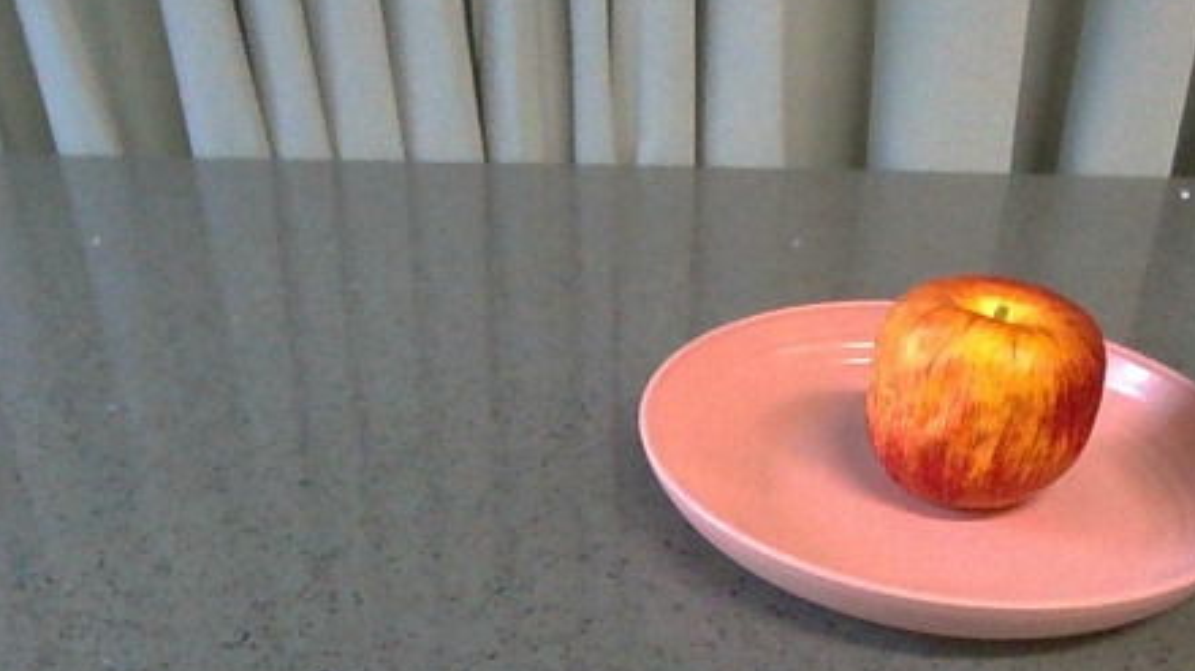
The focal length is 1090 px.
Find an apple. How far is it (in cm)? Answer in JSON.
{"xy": [987, 395], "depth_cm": 29.9}
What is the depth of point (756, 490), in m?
0.346
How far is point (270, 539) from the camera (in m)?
0.330
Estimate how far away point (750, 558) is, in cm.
28.5
